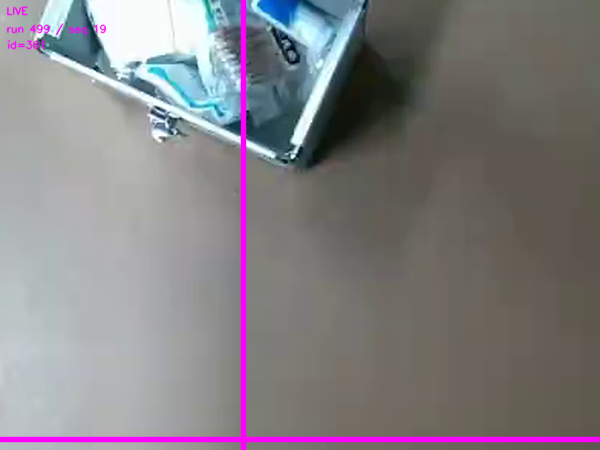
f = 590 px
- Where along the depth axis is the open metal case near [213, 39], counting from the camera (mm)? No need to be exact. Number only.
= 571
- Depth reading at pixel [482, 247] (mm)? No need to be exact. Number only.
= 611
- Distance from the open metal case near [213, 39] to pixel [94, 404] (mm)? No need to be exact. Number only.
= 410
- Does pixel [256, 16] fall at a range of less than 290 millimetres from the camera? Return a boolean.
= False
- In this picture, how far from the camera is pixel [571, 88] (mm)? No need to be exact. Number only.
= 603
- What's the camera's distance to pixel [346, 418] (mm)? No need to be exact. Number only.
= 625
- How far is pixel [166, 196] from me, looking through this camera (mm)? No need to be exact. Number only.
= 640
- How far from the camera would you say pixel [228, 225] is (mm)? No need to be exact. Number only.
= 634
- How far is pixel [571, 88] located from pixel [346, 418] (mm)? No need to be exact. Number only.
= 413
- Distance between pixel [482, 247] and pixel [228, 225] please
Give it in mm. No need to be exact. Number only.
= 267
